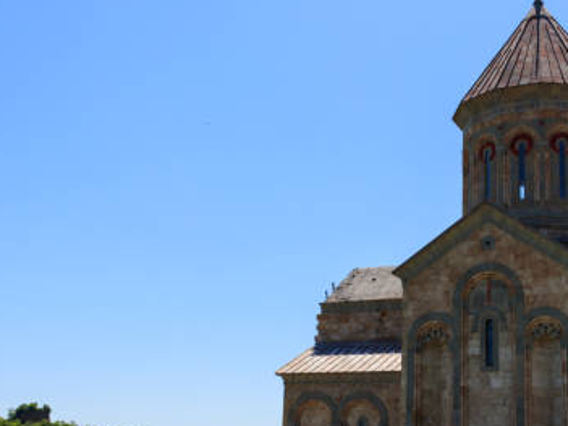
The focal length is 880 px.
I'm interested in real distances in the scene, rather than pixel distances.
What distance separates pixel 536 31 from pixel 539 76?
3.42 metres

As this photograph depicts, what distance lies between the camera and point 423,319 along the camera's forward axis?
2931 centimetres

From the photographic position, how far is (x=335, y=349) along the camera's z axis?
36.0 meters

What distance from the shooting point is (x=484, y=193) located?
33684 millimetres

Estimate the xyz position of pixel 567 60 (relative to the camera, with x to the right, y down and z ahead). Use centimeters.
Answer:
(1110, -598, 3381)

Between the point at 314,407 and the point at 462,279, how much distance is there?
8560 millimetres

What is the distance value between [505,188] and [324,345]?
33.5ft

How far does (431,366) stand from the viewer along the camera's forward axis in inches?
1145

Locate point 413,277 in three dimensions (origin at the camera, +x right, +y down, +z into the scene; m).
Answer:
(4.48, 2.24, 30.01)

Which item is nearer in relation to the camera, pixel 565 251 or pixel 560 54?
pixel 565 251

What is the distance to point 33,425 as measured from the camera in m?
76.1

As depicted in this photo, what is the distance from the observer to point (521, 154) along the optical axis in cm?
3301

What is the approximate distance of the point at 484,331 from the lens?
92.4 ft

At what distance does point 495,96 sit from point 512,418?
12.8 metres

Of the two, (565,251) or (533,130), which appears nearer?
(565,251)

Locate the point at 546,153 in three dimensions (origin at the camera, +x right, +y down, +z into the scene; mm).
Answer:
(9865, -2266, 32413)

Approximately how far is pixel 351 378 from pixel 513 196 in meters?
9.21

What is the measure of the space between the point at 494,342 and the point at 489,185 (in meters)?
7.80

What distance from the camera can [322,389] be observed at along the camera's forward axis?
3347cm

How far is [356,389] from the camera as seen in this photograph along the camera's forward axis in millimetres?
32678

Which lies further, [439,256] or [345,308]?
[345,308]
